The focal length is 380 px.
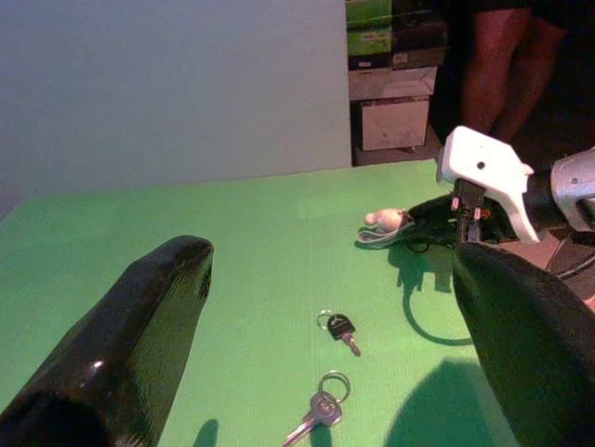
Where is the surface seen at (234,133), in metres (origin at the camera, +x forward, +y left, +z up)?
(0.482, 0.087, 0.116)

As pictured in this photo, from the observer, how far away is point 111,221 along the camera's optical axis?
1.572 ft

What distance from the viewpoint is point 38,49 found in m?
0.409

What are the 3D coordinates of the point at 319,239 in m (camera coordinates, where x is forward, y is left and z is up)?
(0.414, -0.017, -0.016)

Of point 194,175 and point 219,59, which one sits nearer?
point 219,59

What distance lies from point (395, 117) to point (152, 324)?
100.1 centimetres

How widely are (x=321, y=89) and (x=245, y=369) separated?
12.44 inches

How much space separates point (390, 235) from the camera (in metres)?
0.381

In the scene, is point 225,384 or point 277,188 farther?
point 277,188

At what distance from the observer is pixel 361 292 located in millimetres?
353

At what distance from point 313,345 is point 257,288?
0.085 m

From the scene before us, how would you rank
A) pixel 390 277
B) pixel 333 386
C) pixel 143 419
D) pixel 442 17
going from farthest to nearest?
pixel 442 17 → pixel 390 277 → pixel 333 386 → pixel 143 419

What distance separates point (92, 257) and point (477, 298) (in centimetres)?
44.5

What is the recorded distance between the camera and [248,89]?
17.50 inches

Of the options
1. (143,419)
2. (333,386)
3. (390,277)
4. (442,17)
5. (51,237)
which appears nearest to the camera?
(143,419)

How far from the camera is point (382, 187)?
472 millimetres

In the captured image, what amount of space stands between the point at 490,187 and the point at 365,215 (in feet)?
0.588

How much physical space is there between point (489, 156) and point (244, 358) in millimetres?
246

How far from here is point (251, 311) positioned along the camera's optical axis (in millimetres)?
351

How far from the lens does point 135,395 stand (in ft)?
0.205

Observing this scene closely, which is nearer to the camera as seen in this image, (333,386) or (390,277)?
(333,386)

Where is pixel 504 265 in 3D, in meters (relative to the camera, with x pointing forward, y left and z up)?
(0.080, -0.042, -0.009)

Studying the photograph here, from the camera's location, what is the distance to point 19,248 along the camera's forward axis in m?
0.456
